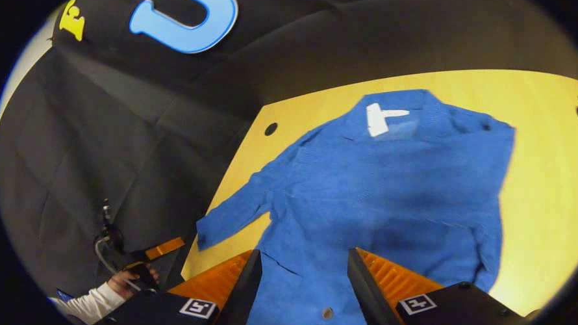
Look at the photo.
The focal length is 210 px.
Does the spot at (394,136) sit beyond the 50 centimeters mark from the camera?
no
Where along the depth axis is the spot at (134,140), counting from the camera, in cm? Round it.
Roughly 81 centimeters from the viewpoint.
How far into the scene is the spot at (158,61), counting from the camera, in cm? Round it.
Estimated at 54 centimeters.
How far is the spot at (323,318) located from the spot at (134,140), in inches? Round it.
I get 42 inches.
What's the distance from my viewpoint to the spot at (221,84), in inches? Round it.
Roughly 26 inches from the viewpoint.
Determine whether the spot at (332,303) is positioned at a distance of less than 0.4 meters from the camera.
yes
